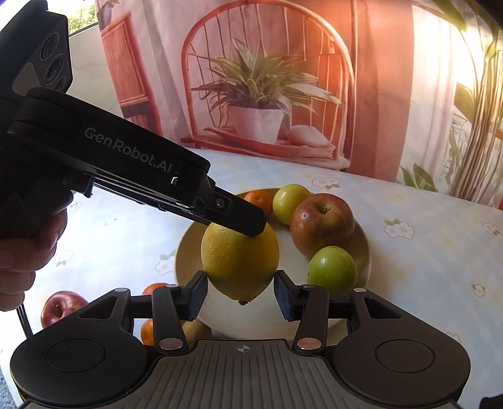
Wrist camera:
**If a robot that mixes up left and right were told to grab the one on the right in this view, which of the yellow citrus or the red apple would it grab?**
the red apple

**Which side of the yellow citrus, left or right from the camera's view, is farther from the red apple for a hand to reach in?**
right

